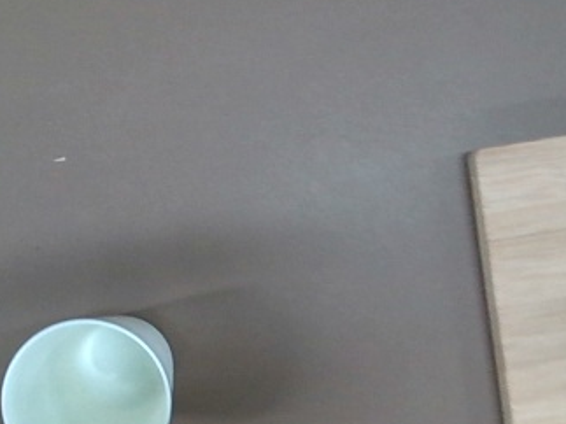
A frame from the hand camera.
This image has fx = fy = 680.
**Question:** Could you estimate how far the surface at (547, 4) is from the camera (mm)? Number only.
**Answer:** 390

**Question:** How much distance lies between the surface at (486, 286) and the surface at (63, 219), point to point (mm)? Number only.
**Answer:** 243

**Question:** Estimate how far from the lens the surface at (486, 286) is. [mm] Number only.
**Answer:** 385

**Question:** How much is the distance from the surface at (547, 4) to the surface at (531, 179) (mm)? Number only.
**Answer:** 103

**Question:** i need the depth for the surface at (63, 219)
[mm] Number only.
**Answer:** 384

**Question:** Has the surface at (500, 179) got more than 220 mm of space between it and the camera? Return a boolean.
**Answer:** True

